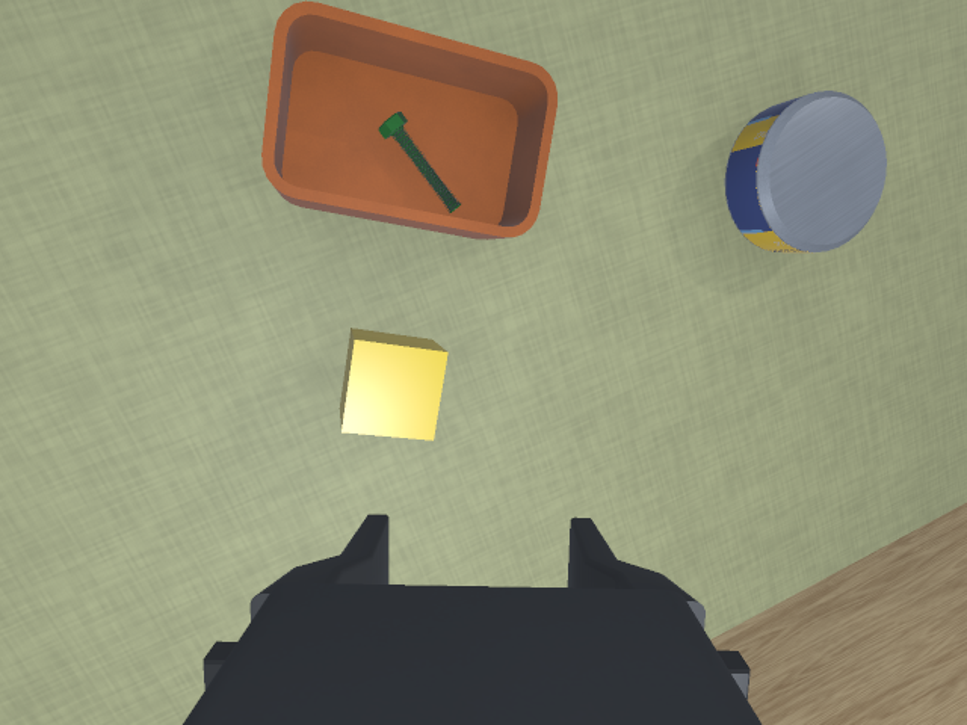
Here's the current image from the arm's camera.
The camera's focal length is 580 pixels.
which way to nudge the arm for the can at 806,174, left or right right
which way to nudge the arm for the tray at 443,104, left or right left
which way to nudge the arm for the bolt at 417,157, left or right left
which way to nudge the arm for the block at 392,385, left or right left
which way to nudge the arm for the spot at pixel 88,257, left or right left
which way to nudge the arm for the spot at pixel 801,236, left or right right
